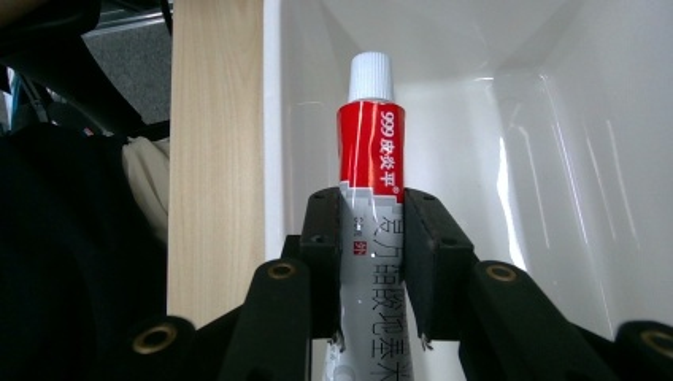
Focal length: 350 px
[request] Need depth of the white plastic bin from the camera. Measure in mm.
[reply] 237
